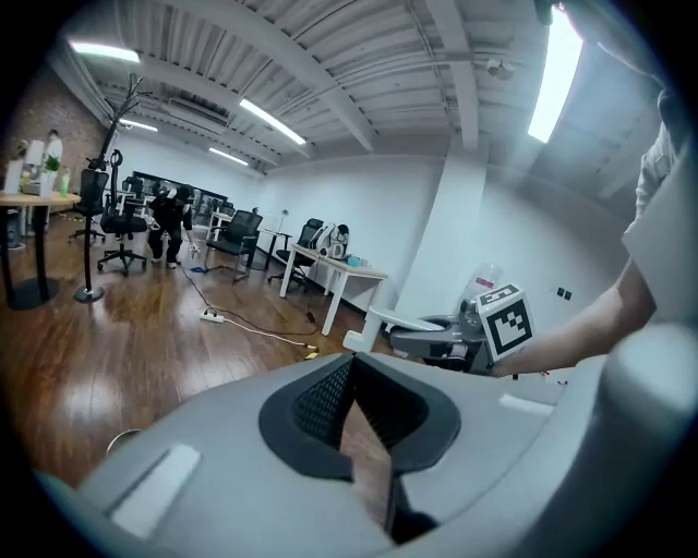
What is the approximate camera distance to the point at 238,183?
14.767 ft

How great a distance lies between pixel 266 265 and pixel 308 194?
5.930 ft

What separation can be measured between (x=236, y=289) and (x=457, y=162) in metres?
3.222

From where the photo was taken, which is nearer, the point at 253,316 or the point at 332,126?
the point at 253,316

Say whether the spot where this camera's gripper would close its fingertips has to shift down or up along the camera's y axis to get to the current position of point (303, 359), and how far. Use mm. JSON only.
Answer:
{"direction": "down", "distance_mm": 631}

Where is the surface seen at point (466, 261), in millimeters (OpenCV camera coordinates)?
(1389, -148, 1734)

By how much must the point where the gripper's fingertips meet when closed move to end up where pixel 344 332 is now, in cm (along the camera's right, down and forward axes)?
(-7.8, 63.9, 173.1)

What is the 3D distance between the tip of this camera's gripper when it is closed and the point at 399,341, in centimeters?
12.8

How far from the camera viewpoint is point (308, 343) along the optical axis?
1.412m

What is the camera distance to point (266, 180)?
476.5 centimetres

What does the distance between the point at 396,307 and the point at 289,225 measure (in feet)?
10.224

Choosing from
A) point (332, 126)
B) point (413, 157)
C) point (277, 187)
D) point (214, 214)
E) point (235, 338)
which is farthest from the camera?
point (277, 187)

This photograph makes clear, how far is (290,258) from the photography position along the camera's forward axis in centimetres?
207.5

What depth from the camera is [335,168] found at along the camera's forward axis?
3014mm

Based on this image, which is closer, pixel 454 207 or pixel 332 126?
pixel 454 207

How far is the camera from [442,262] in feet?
5.759

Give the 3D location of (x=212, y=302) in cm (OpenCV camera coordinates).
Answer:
(-139.2, 29.5, 136.5)

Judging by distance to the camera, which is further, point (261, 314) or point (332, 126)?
point (332, 126)

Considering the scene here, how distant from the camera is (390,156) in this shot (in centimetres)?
233.2

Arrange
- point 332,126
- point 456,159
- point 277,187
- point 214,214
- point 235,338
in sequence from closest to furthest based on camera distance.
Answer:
point 235,338 < point 456,159 < point 332,126 < point 214,214 < point 277,187

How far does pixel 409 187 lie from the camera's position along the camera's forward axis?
85.87 inches

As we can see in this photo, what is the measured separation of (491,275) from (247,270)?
348.9 cm

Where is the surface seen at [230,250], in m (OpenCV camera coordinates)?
(-1.547, -0.301, 1.853)

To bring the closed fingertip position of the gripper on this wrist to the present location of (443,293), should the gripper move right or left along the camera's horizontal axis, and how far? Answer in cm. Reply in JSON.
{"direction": "right", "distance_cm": 106.4}

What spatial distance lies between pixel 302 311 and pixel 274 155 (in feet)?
15.987

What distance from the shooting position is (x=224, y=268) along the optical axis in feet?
7.461

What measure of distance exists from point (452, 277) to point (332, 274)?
189.6 cm
